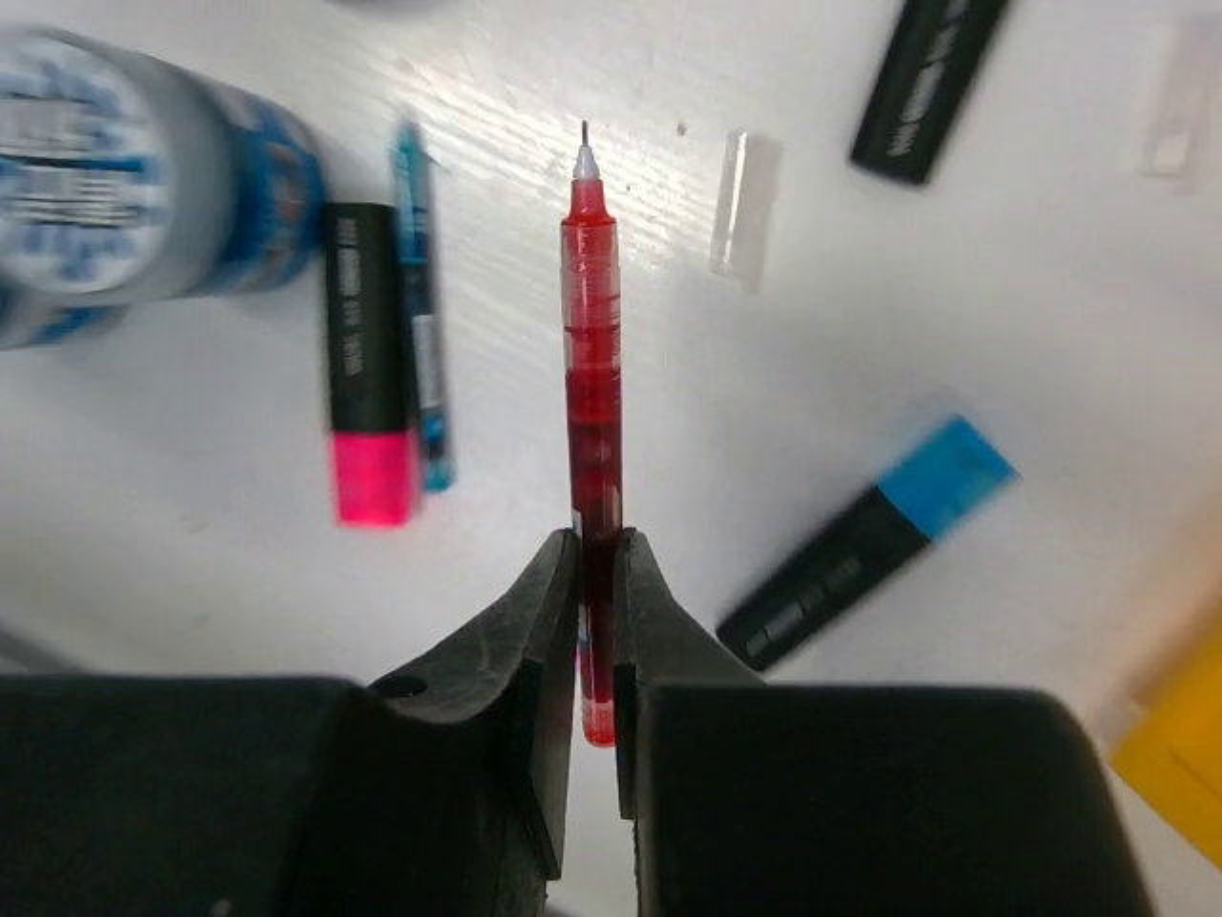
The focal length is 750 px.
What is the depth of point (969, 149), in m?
0.212
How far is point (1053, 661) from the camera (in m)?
0.245
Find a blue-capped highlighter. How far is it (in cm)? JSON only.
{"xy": [930, 491], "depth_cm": 22.2}
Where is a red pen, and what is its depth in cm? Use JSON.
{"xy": [587, 230], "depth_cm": 11.8}
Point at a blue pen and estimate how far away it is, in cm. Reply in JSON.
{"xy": [413, 191], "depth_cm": 23.2}
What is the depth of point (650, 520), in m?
0.252
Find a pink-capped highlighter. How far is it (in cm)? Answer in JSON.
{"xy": [367, 342], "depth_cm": 23.7}
